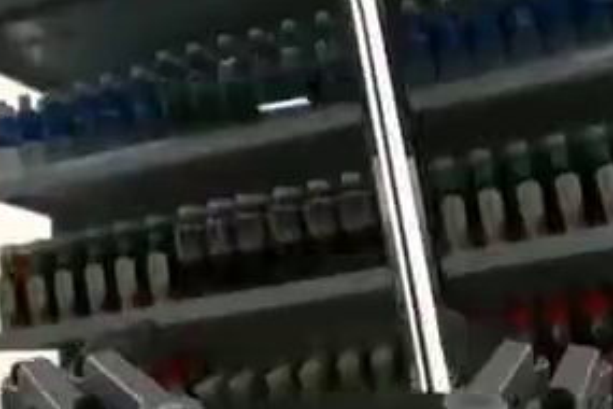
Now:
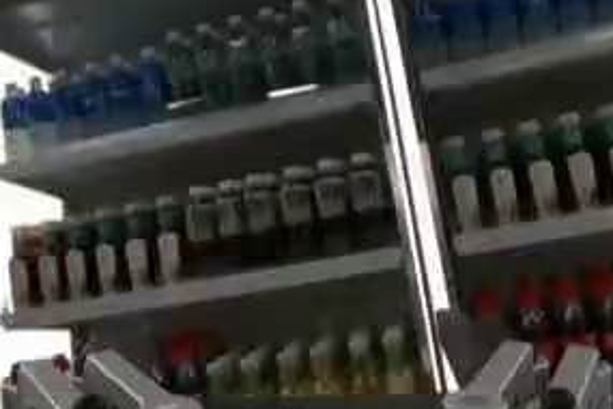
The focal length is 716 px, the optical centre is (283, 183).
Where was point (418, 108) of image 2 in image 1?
[406, 129]
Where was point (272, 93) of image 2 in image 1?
[262, 113]
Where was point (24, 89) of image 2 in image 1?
[13, 107]
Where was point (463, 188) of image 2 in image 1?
[452, 208]
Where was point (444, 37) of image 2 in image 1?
[431, 58]
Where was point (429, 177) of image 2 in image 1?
[417, 197]
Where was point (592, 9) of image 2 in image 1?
[578, 31]
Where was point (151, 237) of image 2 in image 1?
[140, 257]
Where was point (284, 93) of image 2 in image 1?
[275, 113]
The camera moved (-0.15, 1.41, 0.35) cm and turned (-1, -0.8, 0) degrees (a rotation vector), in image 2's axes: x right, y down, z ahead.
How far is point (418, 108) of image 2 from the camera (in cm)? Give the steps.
Same point in image 1: (406, 129)
Lens distortion: small
Corrected for the turn = (406, 129) rotated by (1, 0.8, 0) degrees = (417, 116)
Shift in y = 116 - 108 = 8 px, too small to triangulate
Depth by eye ≈ 129.4 cm
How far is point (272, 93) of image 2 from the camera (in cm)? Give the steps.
Same point in image 1: (262, 113)
Lens distortion: small
Corrected for the turn = (262, 113) rotated by (1, 0.8, 0) degrees = (272, 100)
Shift in y = 100 - 93 = 7 px, too small to triangulate
Depth by eye ≈ 157.0 cm
